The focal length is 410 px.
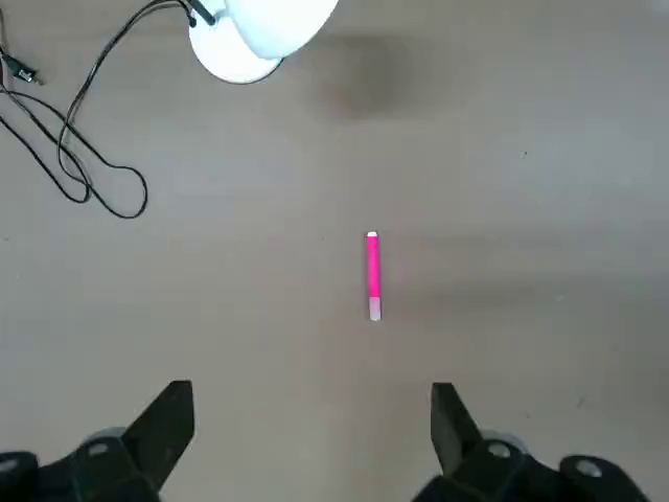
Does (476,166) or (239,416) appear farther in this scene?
(239,416)

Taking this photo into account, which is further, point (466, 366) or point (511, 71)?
point (466, 366)

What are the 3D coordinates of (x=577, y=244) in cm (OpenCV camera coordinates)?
(36.0, -1.9, 60.2)

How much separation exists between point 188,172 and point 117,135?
0.117m

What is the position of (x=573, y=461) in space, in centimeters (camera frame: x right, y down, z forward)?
(5.4, 4.7, 9.2)

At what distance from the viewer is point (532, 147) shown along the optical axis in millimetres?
585

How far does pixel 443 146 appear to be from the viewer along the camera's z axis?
587 millimetres

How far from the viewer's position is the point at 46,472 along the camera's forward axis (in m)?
0.097

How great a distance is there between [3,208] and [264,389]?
1.592 ft

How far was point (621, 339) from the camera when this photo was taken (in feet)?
2.031

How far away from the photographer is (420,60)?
1.877 feet

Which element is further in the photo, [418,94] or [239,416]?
[239,416]

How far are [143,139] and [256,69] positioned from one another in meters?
0.196

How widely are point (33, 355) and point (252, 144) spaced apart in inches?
19.04

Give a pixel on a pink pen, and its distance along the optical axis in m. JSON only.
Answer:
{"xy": [373, 274], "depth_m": 0.605}

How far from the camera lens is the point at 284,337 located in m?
0.628

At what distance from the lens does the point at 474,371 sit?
2.066 feet

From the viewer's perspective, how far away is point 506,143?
0.585 meters
